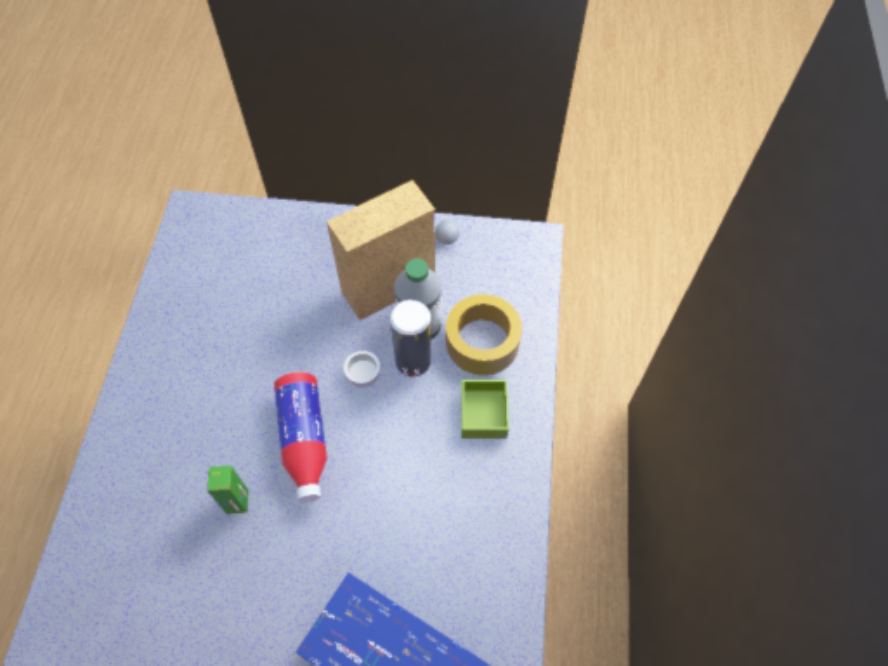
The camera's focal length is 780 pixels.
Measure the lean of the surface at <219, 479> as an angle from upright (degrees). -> 89°
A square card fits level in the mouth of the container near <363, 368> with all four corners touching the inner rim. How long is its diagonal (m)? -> 0.043 m
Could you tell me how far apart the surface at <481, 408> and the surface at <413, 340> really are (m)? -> 0.153 m
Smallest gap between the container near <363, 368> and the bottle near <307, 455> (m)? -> 0.041 m
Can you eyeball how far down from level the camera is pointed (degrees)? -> 61°
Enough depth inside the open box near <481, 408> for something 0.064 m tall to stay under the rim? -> no
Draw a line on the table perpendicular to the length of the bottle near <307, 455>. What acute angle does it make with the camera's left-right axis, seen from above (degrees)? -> 11°
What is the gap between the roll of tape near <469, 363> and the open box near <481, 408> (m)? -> 0.024 m
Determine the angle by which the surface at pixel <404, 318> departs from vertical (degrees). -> 89°
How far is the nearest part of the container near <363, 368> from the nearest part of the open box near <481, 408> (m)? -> 0.119 m
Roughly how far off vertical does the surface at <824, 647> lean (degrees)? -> 0°
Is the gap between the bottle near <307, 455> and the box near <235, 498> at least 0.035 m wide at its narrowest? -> yes
